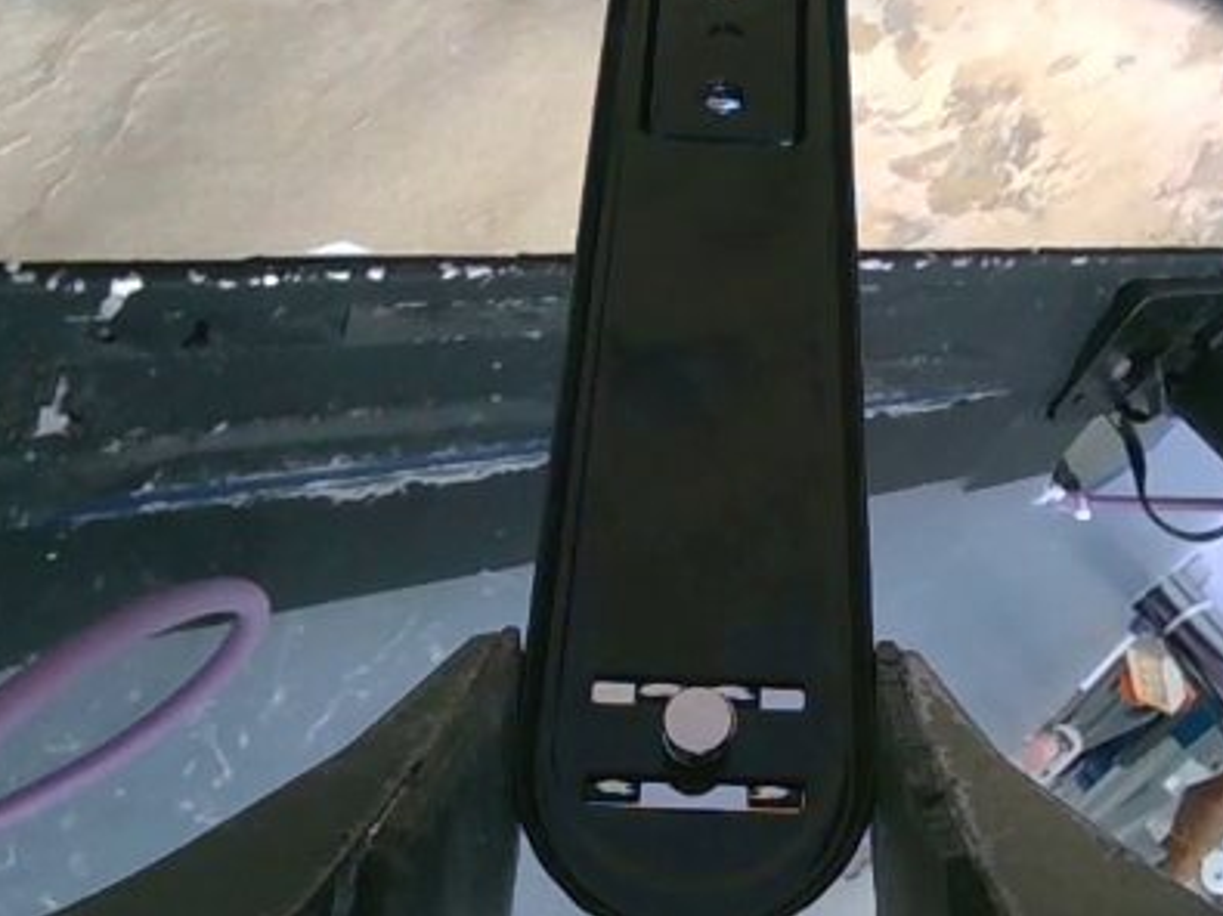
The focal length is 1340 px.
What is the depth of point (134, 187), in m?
0.235
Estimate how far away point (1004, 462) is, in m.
0.564
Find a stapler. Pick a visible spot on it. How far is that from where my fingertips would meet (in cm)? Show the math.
Where the fingertips would meet: at (698, 657), depth ≈ 14.8 cm
Stapler: at (707, 397), depth ≈ 15.7 cm
Forward = object depth - fingertip depth = 15.7 - 14.8 = 0.9 cm
Right of the fingertips ≈ 0.1 cm
Down from the fingertips ≈ -2.9 cm
Total distance = √(forward² + right² + down²) = √(0.9² + 0.1² + (-2.9)²) = 3.0 cm
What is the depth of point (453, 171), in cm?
27.6
